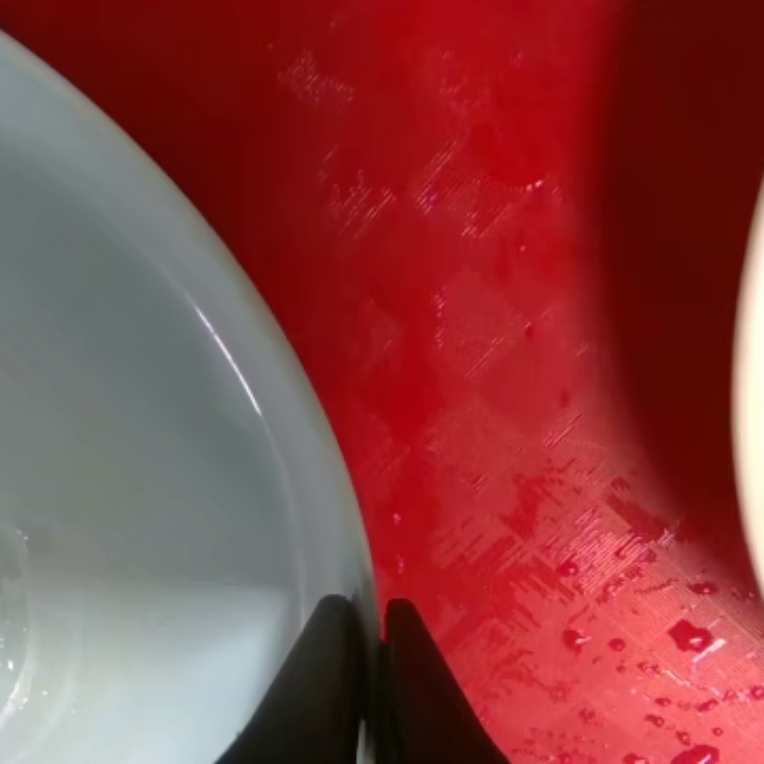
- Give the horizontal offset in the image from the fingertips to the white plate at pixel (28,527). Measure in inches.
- left 2.2 in
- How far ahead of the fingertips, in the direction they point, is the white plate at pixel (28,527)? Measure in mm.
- about 21 mm
